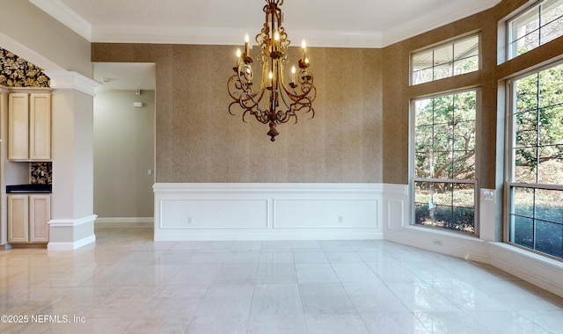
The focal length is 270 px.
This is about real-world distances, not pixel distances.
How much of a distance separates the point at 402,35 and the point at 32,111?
581 centimetres

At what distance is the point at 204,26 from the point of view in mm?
4367

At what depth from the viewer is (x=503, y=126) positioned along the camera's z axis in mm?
3363

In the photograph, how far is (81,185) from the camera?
13.7 ft

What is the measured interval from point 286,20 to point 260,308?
12.9 feet

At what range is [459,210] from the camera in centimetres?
380

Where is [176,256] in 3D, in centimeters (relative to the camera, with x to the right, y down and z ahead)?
(-146, 124, 372)

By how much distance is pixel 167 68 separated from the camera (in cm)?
444

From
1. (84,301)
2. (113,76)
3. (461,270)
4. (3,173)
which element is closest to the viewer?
(84,301)

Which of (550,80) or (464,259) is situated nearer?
(550,80)

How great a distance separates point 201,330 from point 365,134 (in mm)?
3684

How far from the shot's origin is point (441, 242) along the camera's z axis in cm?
387

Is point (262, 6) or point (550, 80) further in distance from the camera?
point (262, 6)

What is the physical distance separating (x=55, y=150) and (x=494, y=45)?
6231mm

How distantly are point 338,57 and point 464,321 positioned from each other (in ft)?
12.9

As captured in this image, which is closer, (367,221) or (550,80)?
(550,80)

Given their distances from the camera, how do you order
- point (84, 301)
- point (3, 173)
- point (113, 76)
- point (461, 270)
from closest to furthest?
1. point (84, 301)
2. point (461, 270)
3. point (3, 173)
4. point (113, 76)

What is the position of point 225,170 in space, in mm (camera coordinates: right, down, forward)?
(-931, 51, 4477)

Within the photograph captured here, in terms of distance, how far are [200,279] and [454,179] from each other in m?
3.59

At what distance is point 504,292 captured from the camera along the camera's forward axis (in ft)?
8.79

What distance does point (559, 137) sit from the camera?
109 inches

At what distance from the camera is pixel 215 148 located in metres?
4.46

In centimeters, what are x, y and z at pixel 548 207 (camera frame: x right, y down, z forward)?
(285, 44, 287)
